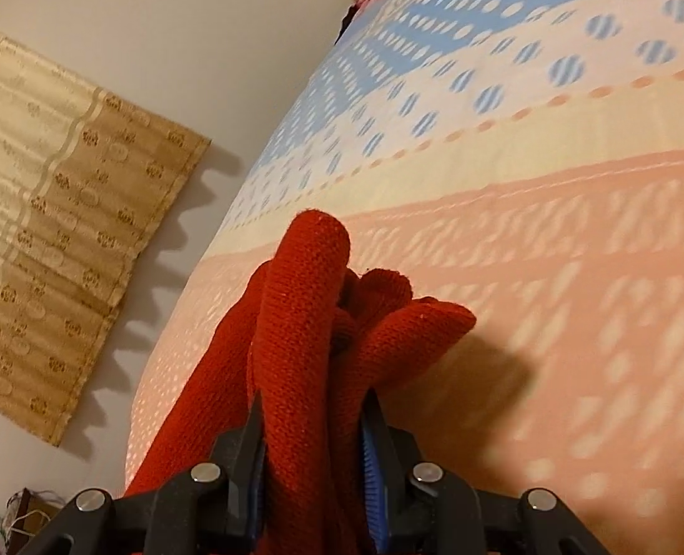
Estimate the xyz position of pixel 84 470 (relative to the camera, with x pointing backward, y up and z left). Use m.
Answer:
(-1.281, -0.860, 1.149)

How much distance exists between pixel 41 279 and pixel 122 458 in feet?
2.877

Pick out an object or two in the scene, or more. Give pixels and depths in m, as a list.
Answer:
- bedspread (620,307): 0.120 m
- red knit (308,494): 0.080 m

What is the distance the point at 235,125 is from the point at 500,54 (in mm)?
1669

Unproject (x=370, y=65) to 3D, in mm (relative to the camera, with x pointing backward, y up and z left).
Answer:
(-586, 361, -55)

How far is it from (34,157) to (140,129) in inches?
19.47

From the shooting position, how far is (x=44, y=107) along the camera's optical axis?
1173 mm

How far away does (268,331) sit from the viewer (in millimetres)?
99

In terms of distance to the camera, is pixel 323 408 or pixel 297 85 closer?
pixel 323 408

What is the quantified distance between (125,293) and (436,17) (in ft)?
4.768

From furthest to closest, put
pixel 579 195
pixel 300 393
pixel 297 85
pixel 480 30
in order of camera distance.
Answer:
pixel 297 85
pixel 480 30
pixel 579 195
pixel 300 393

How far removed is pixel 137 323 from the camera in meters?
1.483

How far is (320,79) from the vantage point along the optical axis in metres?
0.899

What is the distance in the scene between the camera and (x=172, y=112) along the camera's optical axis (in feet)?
5.068

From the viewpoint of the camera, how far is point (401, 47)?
0.513m

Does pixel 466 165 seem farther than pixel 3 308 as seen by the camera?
No

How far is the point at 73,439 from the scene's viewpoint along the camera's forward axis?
1.262 metres

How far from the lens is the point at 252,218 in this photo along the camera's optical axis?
63.5 centimetres
